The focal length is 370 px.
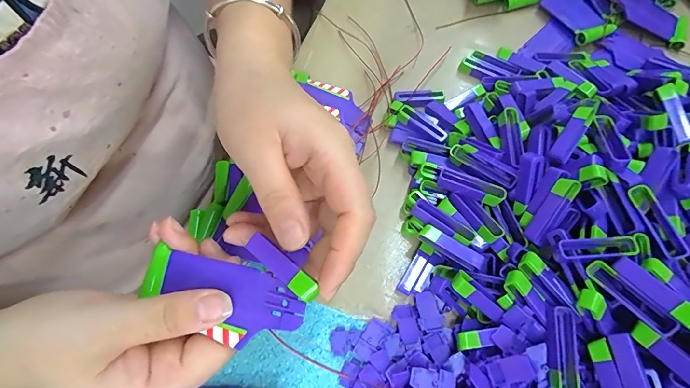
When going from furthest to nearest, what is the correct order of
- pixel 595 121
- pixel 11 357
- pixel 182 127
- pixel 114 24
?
pixel 182 127 > pixel 595 121 > pixel 114 24 > pixel 11 357

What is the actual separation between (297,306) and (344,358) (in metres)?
0.098

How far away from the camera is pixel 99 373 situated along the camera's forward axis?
156mm

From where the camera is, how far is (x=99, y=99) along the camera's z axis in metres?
0.209

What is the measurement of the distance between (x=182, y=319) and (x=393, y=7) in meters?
0.352

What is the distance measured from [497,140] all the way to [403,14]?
0.592 ft

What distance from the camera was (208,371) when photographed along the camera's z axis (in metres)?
0.174

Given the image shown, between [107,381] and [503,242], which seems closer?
[107,381]

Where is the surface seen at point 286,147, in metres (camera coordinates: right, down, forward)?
(-0.029, -0.023, 0.183)

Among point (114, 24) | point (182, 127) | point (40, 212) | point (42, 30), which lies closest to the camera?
point (42, 30)

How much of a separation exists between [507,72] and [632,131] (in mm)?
110

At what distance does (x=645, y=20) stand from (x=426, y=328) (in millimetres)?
353

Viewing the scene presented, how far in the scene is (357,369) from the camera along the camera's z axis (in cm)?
24.6

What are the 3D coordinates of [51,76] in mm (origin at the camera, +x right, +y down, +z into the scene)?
(-145, -58, 183)

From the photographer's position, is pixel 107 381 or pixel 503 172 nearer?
pixel 107 381

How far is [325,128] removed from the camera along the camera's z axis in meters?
0.181

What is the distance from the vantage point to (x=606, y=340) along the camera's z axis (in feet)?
0.671

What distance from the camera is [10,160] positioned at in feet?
0.609

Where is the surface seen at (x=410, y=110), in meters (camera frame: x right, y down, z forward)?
(0.054, -0.068, 0.303)

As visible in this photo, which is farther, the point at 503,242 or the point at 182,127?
the point at 182,127

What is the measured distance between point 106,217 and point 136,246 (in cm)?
3.9

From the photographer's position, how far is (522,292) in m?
0.219

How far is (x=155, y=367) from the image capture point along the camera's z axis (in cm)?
16.7
